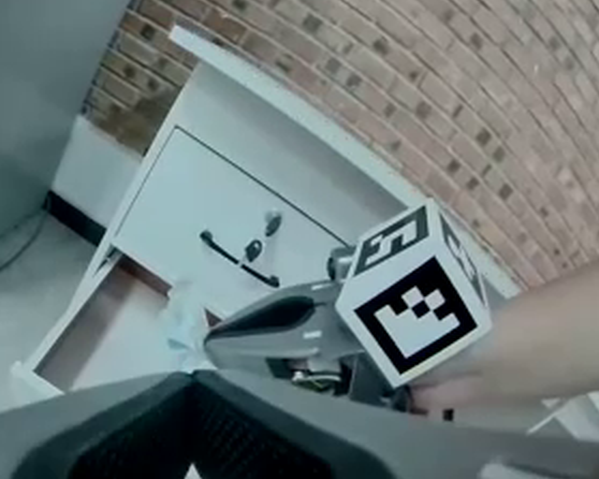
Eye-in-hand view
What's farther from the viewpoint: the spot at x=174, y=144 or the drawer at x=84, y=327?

drawer at x=84, y=327

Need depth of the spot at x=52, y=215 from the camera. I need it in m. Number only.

0.841

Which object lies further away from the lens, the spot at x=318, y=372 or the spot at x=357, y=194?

spot at x=357, y=194

